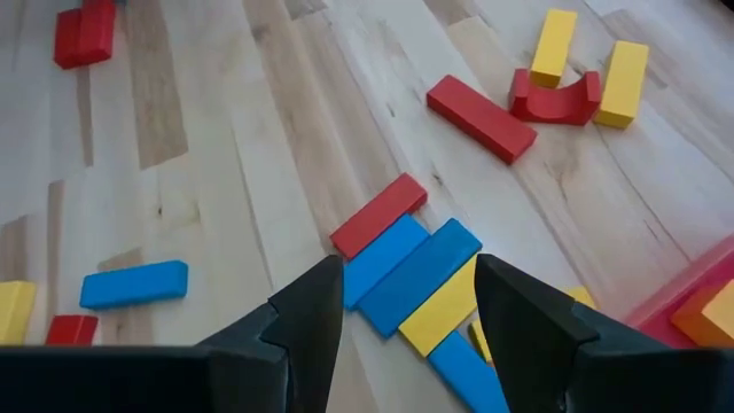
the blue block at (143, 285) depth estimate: 27.0cm
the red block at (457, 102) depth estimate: 30.4cm
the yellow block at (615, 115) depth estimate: 28.2cm
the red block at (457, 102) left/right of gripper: right
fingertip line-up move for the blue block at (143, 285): 17.8cm left and 9.1cm down
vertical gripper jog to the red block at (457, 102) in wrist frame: 3.0cm up
